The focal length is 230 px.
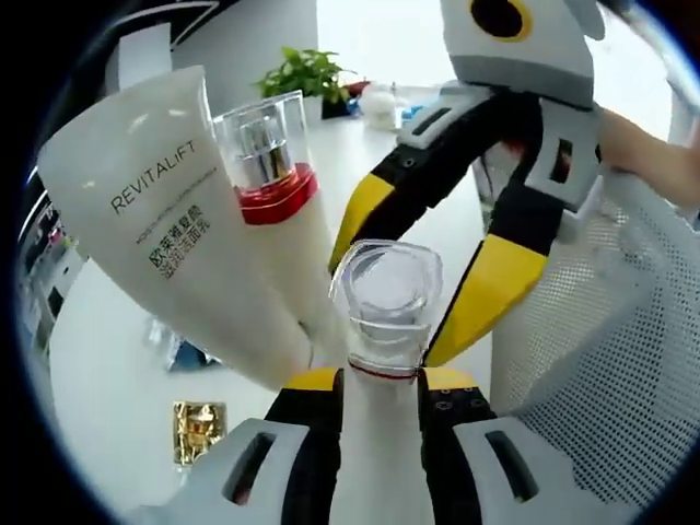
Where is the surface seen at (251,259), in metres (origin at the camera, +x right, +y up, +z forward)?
(-0.044, 0.003, 0.075)

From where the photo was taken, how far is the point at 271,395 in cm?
14.3

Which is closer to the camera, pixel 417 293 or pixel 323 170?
pixel 417 293

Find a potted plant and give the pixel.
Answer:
(304,90)

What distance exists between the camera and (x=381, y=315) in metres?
0.076

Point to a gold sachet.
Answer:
[198, 421]

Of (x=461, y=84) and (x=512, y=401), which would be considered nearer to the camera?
(x=461, y=84)

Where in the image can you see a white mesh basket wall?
(596,361)

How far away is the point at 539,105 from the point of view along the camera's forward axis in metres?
0.065

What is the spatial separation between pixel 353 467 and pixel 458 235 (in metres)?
0.249

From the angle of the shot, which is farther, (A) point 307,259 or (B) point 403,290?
(A) point 307,259

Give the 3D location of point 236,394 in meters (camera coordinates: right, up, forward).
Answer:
(-0.107, -0.099, 0.140)

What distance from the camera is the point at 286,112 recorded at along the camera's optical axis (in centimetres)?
6.9

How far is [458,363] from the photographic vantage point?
155 millimetres

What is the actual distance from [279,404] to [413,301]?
0.210ft

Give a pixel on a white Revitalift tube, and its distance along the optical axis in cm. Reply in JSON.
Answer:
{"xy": [175, 241], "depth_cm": 4.3}

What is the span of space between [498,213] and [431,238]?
193 mm

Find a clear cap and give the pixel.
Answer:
[383, 312]

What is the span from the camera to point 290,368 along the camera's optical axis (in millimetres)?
110

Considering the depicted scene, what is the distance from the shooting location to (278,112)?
6.6 cm

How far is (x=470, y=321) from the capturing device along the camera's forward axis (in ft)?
0.202

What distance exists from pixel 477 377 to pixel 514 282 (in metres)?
0.123
